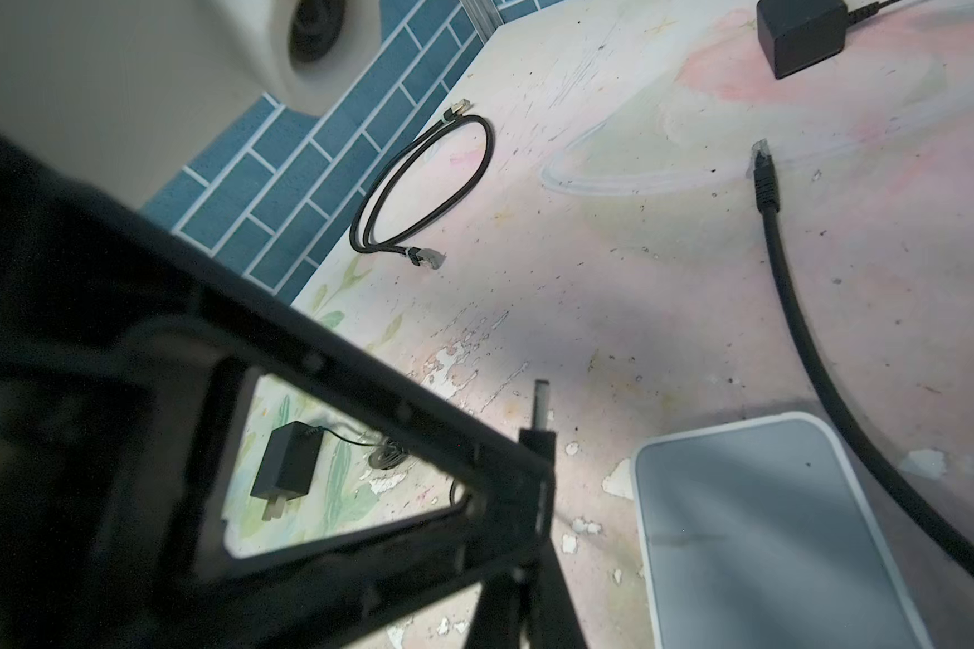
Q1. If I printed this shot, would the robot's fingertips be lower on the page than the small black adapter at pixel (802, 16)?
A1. yes

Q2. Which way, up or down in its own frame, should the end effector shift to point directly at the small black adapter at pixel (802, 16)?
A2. up

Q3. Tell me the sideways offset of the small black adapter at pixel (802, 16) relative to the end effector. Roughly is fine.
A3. right 17 cm

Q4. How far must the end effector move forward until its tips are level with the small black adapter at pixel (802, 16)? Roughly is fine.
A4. 21 cm

